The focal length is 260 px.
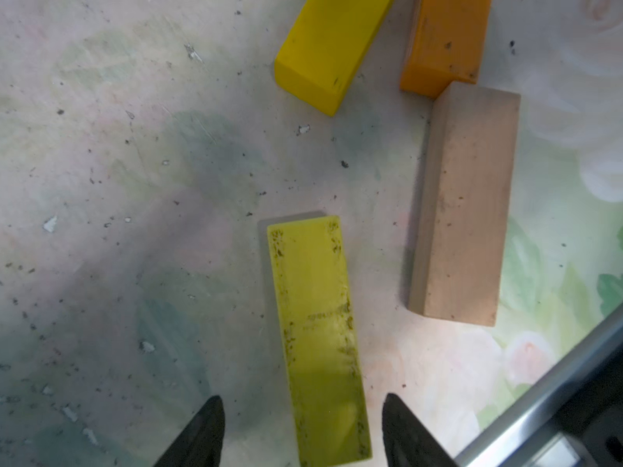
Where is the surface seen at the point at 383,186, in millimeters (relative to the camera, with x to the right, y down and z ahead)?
(31, -18, 116)

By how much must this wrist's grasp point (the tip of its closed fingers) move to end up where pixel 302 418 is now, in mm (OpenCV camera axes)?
(0, 8, 1)

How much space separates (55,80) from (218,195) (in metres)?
0.079

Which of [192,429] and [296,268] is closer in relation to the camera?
[192,429]

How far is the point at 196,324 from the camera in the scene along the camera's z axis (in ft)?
0.346

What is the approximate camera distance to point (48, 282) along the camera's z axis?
10.2cm

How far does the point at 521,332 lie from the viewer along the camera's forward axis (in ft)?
0.385

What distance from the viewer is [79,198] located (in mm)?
105

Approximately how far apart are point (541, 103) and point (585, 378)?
0.384 feet

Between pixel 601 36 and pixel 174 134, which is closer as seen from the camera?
pixel 174 134

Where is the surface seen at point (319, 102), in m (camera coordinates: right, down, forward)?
(0.003, -0.050, 0.112)

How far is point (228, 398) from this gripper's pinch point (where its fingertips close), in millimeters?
35

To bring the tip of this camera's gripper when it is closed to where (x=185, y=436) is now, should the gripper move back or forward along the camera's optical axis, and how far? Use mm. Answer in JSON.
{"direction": "back", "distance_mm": 23}

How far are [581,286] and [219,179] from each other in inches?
6.59

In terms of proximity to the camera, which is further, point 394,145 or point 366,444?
point 394,145

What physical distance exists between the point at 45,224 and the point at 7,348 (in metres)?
0.049

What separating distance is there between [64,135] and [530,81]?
20.3 centimetres

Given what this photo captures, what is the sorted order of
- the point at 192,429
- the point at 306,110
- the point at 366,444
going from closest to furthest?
the point at 192,429
the point at 366,444
the point at 306,110

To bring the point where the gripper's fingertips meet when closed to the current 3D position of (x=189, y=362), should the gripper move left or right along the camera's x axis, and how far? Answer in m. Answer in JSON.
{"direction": "left", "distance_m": 0.047}

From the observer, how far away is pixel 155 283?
0.345 ft

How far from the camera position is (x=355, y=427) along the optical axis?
0.308 ft

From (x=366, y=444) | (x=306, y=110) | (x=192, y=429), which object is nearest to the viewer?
(x=192, y=429)

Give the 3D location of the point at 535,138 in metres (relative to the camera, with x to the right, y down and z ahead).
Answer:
(0.100, -0.040, 0.124)

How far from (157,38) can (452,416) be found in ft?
0.646

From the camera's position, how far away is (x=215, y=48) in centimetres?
11.5

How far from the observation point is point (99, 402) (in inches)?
3.92

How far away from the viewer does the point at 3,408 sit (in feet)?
0.316
